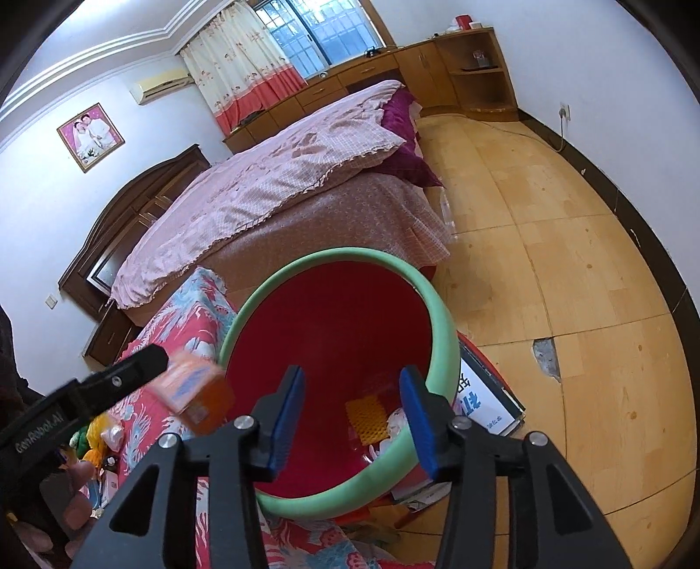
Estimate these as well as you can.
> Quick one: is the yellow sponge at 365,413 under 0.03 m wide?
Nope
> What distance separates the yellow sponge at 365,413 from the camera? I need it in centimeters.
About 38.3 cm
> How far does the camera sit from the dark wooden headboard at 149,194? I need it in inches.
About 71.8 in
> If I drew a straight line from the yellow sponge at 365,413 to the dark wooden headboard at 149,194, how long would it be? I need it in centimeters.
About 266.3 cm
